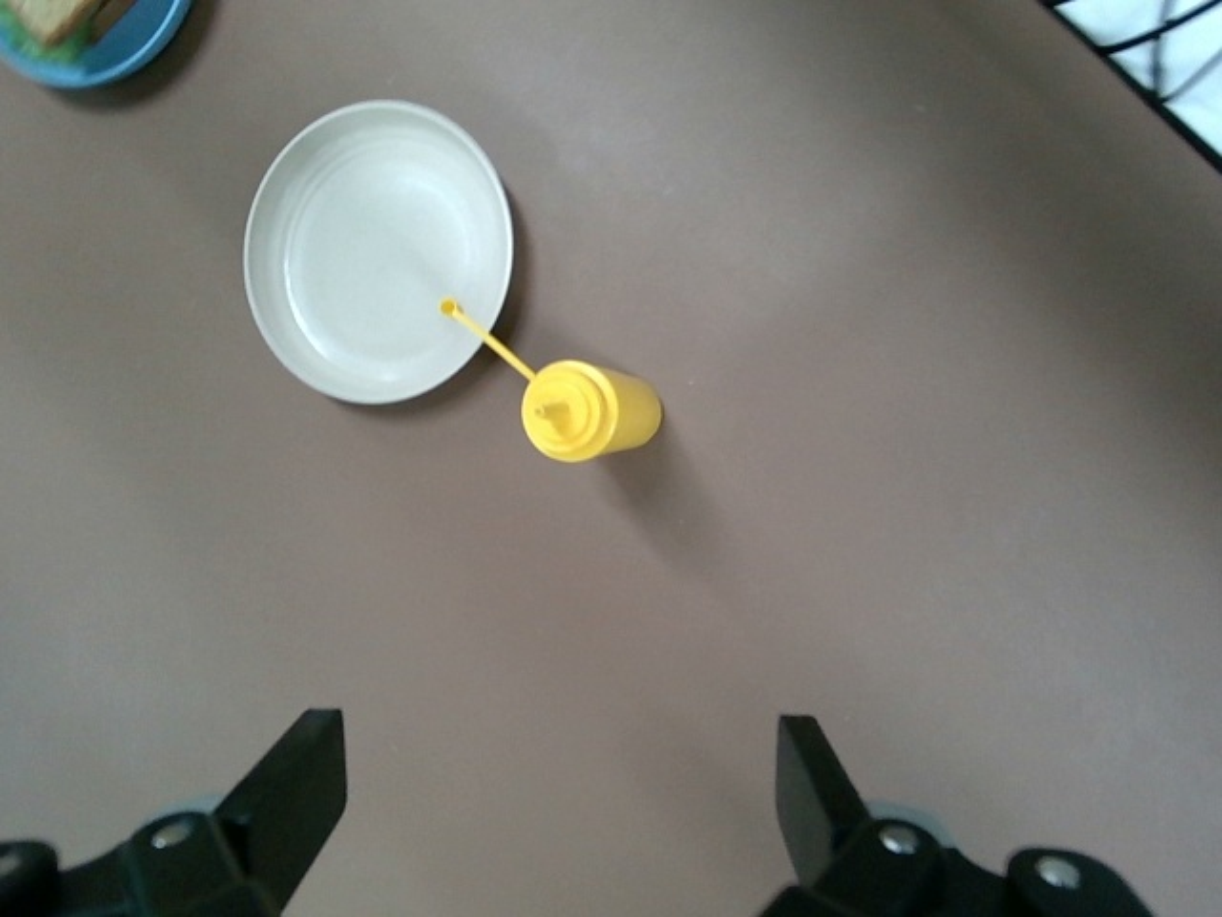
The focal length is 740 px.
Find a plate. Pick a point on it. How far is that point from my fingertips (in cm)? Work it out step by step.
Where the fingertips would meet: at (567, 730), depth ≈ 16.4 cm
Plate: at (379, 211), depth ≈ 50.9 cm
Forward = object depth - fingertip depth = 50.9 - 16.4 = 34.5 cm
Right of the fingertips ≈ -15.3 cm
Down from the fingertips ≈ -23.3 cm
Total distance = √(forward² + right² + down²) = √(34.5² + (-15.3)² + (-23.3)²) = 44.4 cm
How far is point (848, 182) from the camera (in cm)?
44.8
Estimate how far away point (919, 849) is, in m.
0.101
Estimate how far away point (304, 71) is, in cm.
52.5
